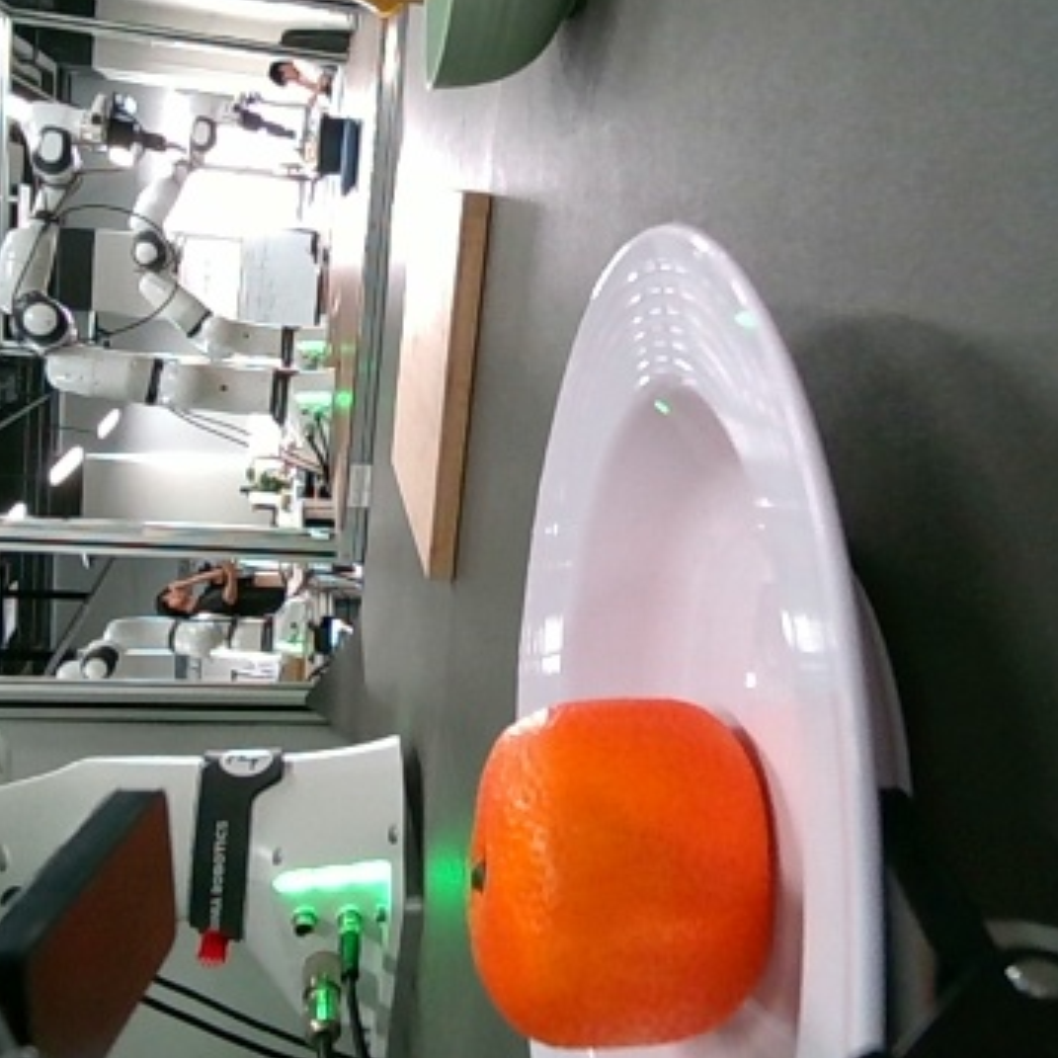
[request] Give me the depth of the plate. Answer in inches. Tell me briefly.
[reply] Somewhere near 10.3 in.
[request] Determine whether the orange is narrower than 3 in. Yes or no?
[reply] yes
